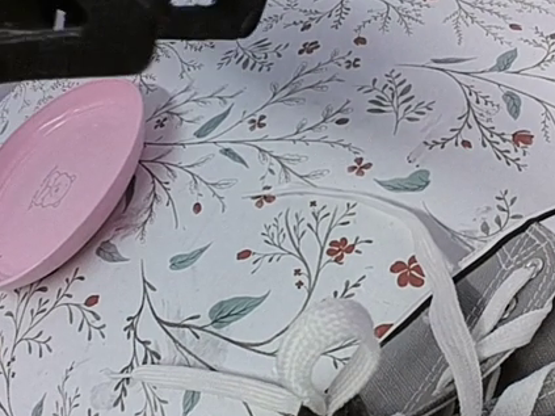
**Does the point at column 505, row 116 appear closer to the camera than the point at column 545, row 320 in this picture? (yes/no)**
No.

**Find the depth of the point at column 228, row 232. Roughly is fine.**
0.24 metres from the camera.

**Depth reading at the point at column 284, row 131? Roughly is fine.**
About 0.27 metres.

